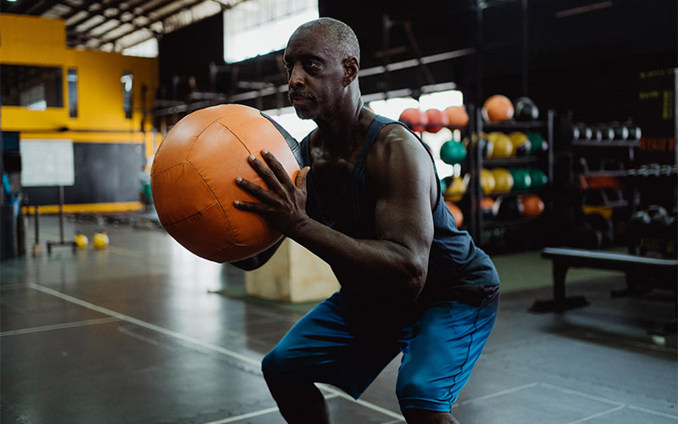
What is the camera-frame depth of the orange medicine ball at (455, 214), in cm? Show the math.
Edges: (446, 201), (460, 227)
Real span across the line of sight ~ 35.3 cm
Apparent span = sqrt((460 - 446)**2 + (227 - 201)**2) = 30 px
Focal length ~ 640 px
Depth = focal length * real span / apparent span = 640 * 35.3 / 30 = 753.1 cm
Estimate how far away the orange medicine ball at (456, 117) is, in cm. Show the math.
Edges: (446, 117), (469, 117)
Real span across the line of sight ~ 26.7 cm
Apparent span = 469 - 446 = 23 px
Depth = focal length * real span / apparent span = 640 * 26.7 / 23 = 743.0 cm
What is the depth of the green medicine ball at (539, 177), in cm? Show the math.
Edges: (538, 169), (538, 189)
Real span across the line of sight ~ 26.8 cm
Apparent span = 189 - 169 = 20 px
Depth = focal length * real span / apparent span = 640 * 26.8 / 20 = 857.6 cm
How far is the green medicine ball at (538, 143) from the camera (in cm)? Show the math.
Edges: (535, 132), (540, 152)
Real span across the line of sight ~ 27.1 cm
Apparent span = sqrt((540 - 535)**2 + (152 - 132)**2) = 21 px
Depth = focal length * real span / apparent span = 640 * 27.1 / 21 = 825.9 cm
